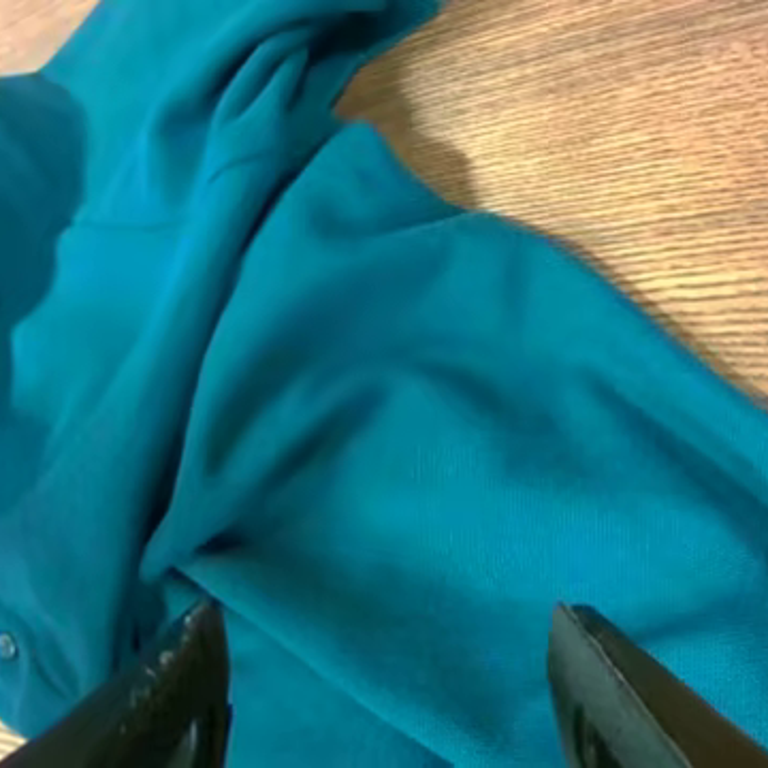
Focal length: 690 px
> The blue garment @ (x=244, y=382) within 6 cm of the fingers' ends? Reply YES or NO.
NO
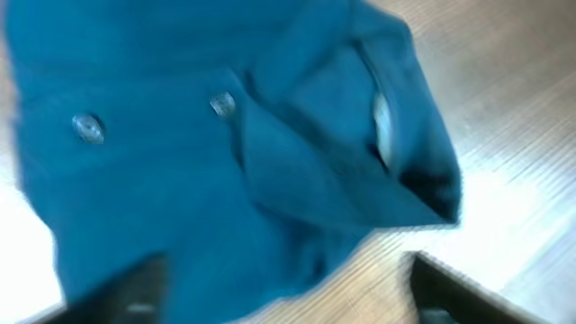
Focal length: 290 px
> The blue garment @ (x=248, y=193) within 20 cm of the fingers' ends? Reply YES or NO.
YES
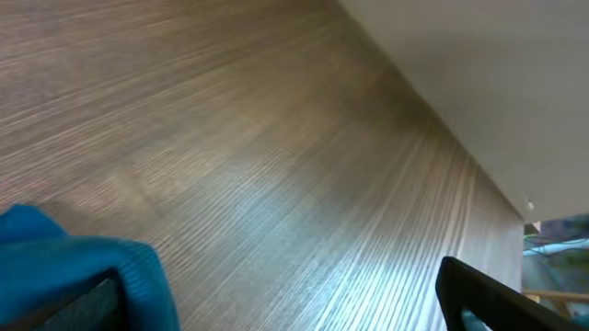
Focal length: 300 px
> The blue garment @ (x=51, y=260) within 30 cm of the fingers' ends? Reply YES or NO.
YES
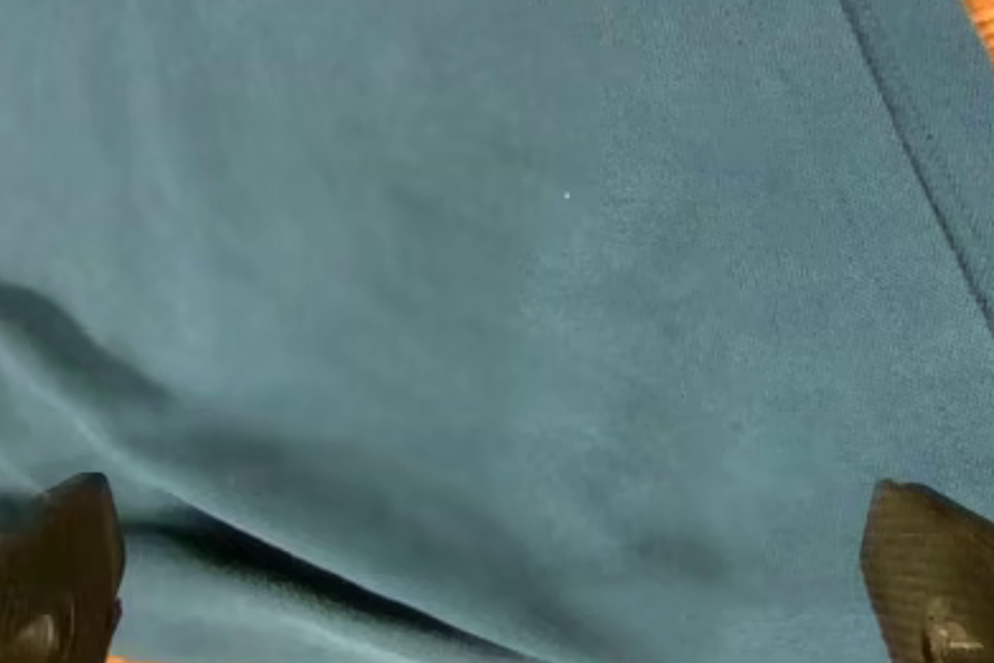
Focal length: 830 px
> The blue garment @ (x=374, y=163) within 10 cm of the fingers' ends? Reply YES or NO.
NO
